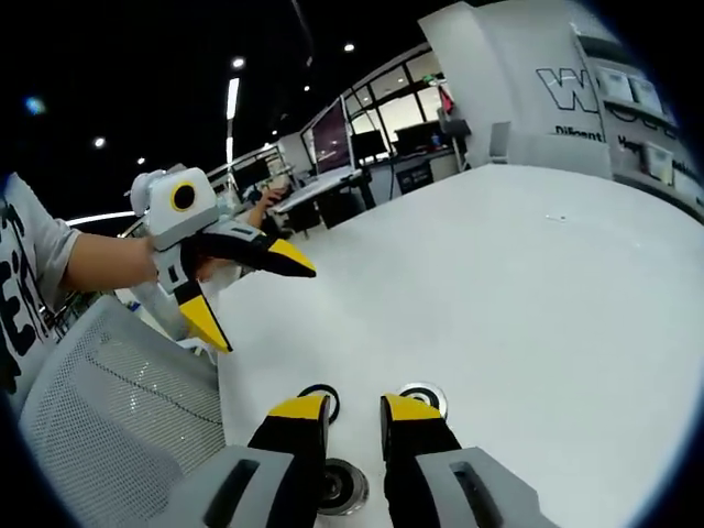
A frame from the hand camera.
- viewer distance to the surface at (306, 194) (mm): 576
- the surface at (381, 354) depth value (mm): 203
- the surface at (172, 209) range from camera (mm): 152
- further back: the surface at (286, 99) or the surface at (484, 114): surface at (286, 99)
